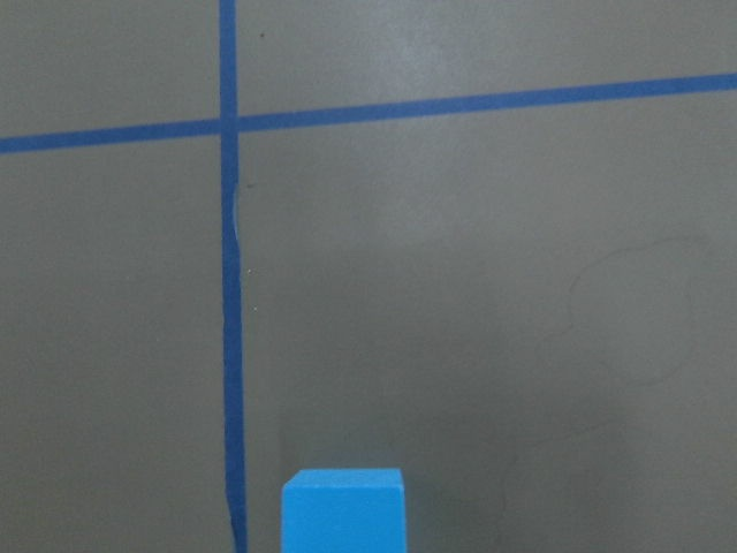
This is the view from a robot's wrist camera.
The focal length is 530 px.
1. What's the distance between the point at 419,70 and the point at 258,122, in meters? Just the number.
0.099
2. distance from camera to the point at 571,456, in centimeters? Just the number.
26.6
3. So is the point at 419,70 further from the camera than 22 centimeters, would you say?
Yes.
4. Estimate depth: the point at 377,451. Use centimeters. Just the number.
27.0
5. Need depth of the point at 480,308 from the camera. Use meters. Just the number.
0.283
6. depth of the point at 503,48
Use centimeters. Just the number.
31.3
